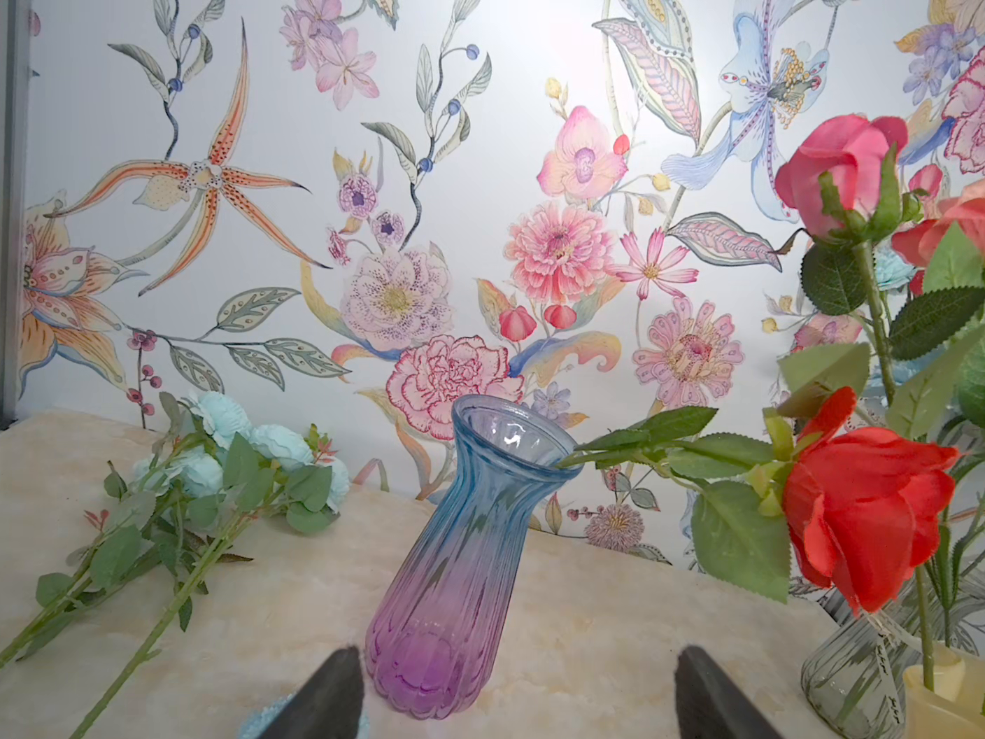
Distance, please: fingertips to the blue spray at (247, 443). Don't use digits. four hundred twelve millimetres
